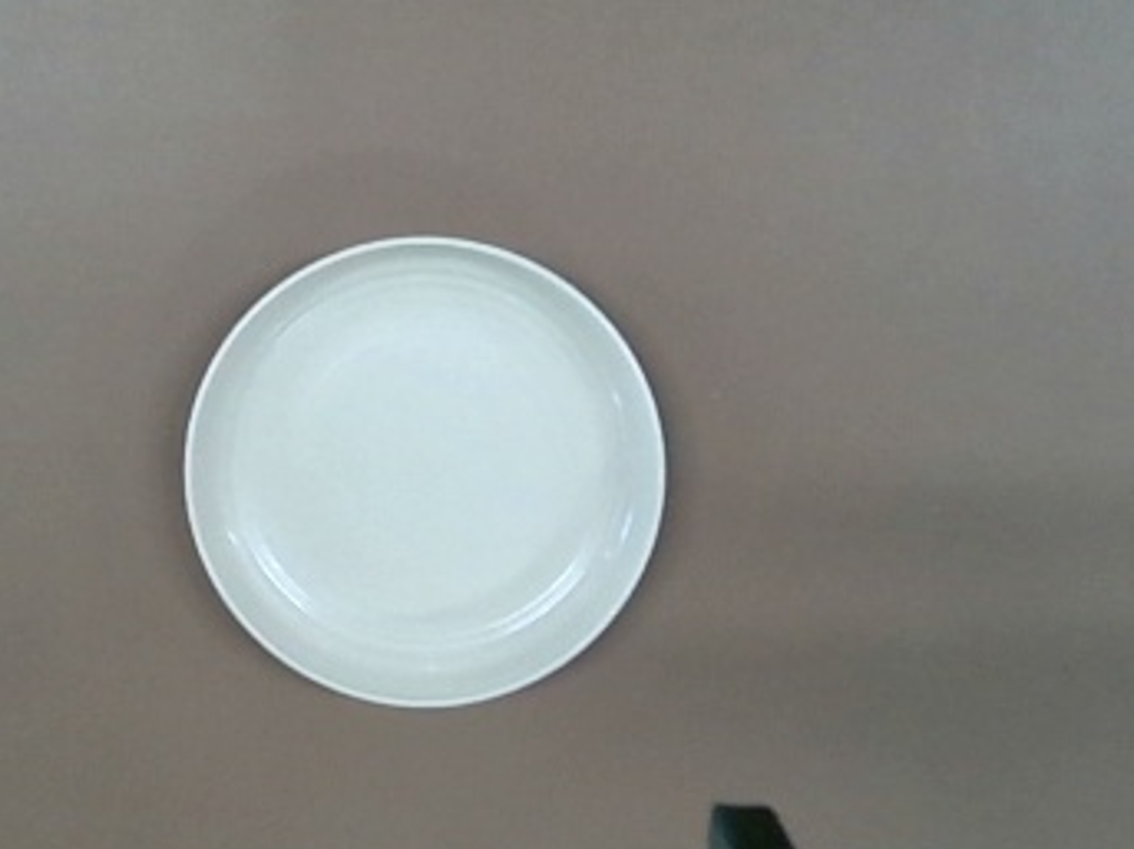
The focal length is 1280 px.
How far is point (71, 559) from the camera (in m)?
0.560
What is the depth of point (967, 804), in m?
0.563
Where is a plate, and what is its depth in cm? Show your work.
Location: (424, 444)
Opposite edges: (186, 472), (662, 472)
Size in pixels = 662 − 186 = 476 px
True size ≈ 19.8 cm
Distance = focal length × true size ÷ size in pixels = 1280 × 19.8 ÷ 476 = 53.2 cm
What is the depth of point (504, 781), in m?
0.568
